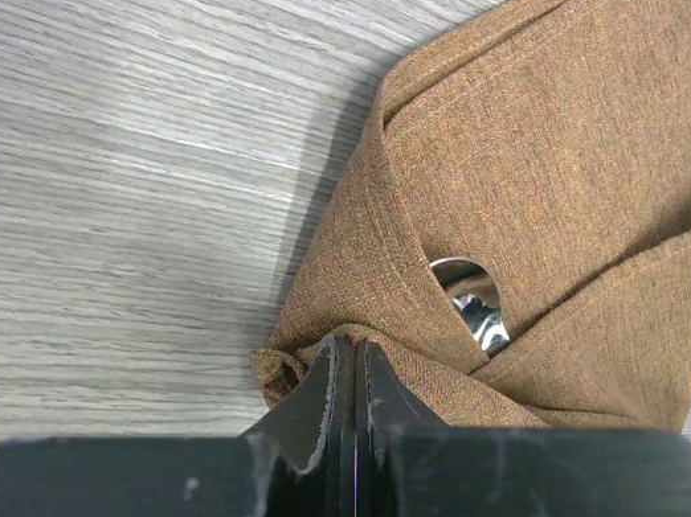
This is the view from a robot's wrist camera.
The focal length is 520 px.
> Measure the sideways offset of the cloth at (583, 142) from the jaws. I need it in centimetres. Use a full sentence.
Lining my fingers up with the cloth at (583, 142) takes a sideways move of 10 centimetres right.
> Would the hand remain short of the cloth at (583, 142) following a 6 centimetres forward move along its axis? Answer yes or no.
yes
